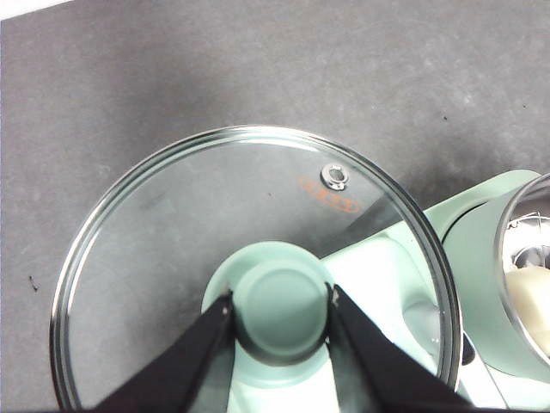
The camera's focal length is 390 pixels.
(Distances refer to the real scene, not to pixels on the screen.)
Straight-line distance, point (485,188) to point (527,299): 13.0 cm.
The depth of point (322,93) is 44.1 cm.
The scene depth at point (527,299) is 27.7 cm.
The distance between the lens and point (61,45) is 41.9 cm.
The camera sees point (485,188) at a depth of 37.4 cm.
The distance of point (427,260) from point (160,135) is about 32.1 cm.
